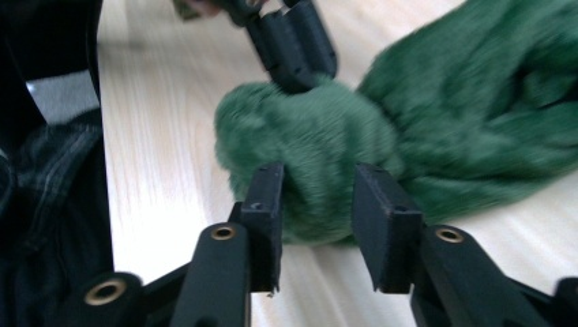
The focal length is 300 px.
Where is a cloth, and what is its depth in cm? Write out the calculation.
Pixel: (464, 124)
Edges: (385, 50), (448, 217)
Apparent size = sqrt((448 - 385)^2 + (217 - 50)^2) = 178 px
True size: about 9.2 cm
Distance = focal length * true size / apparent size = 300 * 9.2 / 178 = 15.5 cm
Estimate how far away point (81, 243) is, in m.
0.252
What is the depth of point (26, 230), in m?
0.252
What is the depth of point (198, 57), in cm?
26.3
